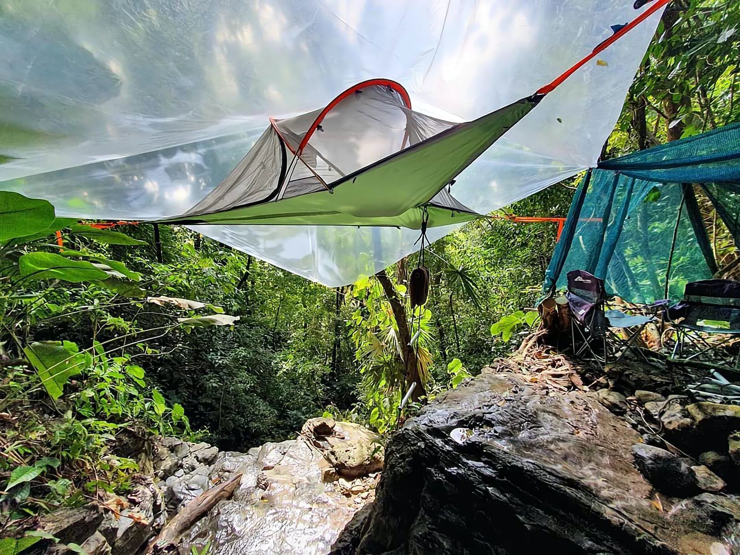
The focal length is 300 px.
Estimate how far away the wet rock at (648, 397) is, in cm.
141.0
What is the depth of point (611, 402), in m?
1.450
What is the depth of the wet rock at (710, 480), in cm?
97.3
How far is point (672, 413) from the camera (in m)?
1.226
